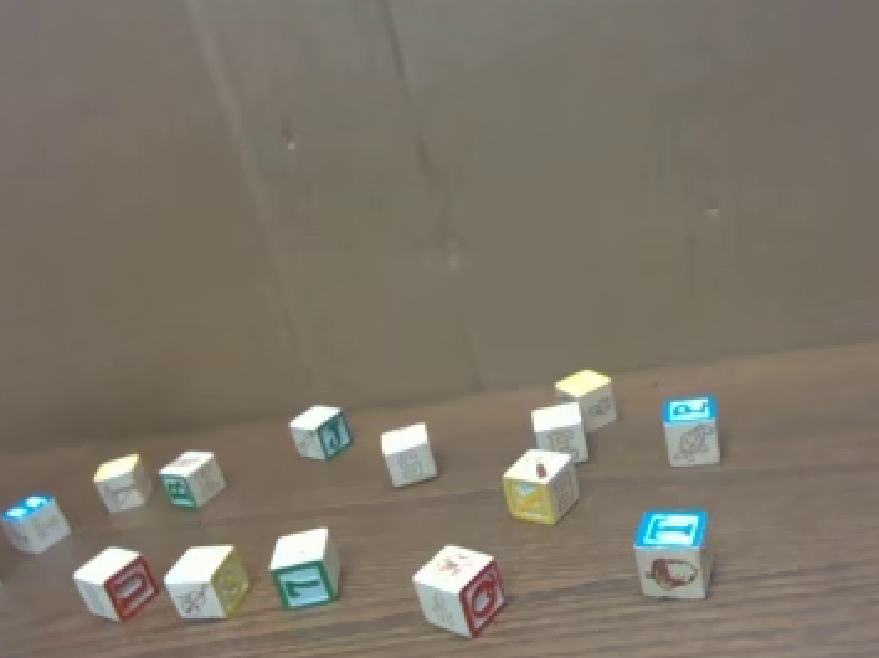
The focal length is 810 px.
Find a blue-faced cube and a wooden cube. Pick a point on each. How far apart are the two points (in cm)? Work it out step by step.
Blue-faced cube: pixel (669, 540), depth ≈ 37.5 cm
Wooden cube: pixel (460, 592), depth ≈ 38.1 cm
Gap across the image ≈ 10.0 cm
Depth gap = 38.1 − 37.5 = 0.6 cm
Straight-line distance = √(gap across the image² + depth gap²) = √(10.0² + 0.6²) = 10.0 cm
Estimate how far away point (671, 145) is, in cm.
54.9
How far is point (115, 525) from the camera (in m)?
0.60
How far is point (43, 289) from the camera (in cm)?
72.6
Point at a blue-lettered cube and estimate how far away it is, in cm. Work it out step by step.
Position in the image: (306, 564)
Opposite edges: (298, 535), (312, 603)
Size in pixels = √((312 − 298)² + (603 − 535)²) = 69 px
Actual size ≈ 3.8 cm
Depth = focal length × actual size ÷ size in pixels = 810 × 3.8 ÷ 69 = 44.6 cm
